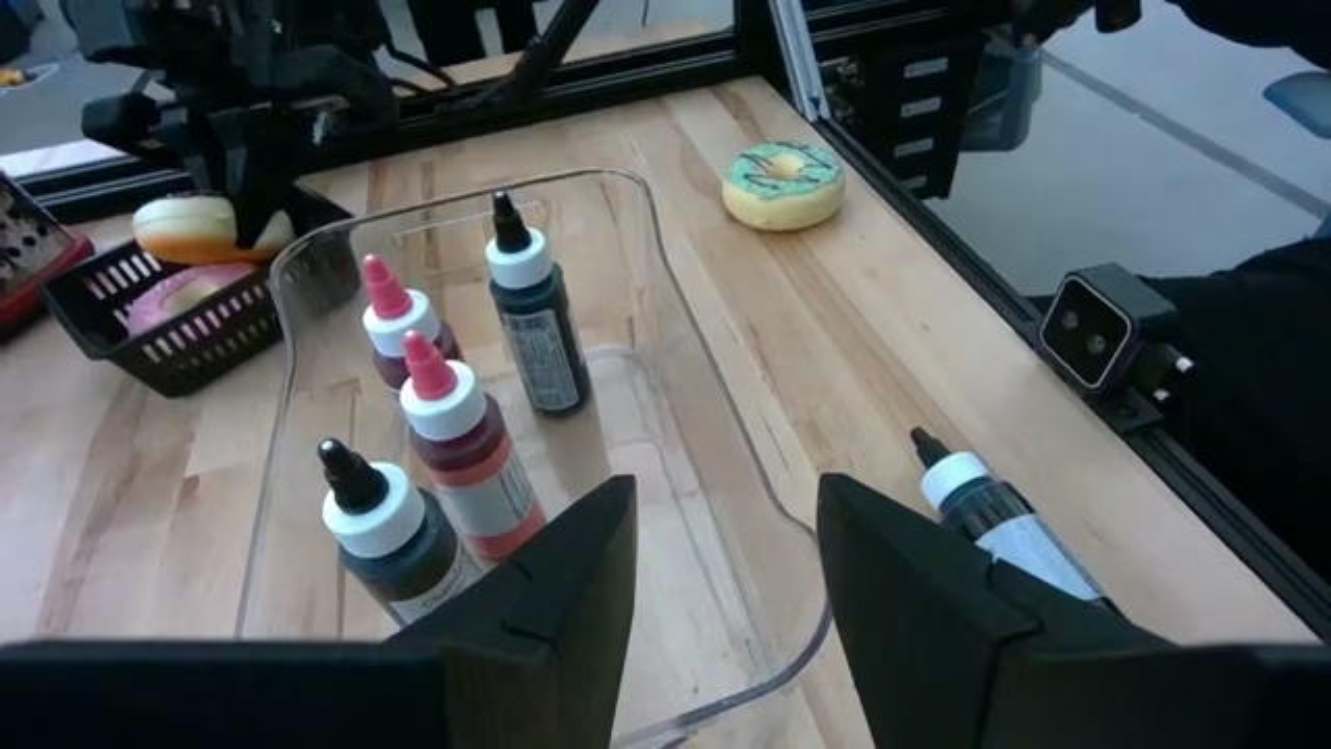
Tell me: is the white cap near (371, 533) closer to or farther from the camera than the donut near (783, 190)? closer
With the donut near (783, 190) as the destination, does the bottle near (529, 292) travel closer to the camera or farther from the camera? farther
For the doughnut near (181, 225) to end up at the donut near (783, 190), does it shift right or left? right
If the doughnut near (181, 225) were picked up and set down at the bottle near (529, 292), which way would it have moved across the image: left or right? right
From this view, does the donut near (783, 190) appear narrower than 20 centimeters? yes
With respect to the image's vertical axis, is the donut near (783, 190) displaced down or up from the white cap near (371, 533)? up
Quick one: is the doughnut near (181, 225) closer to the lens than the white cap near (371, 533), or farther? farther
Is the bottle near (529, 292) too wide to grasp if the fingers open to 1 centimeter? yes
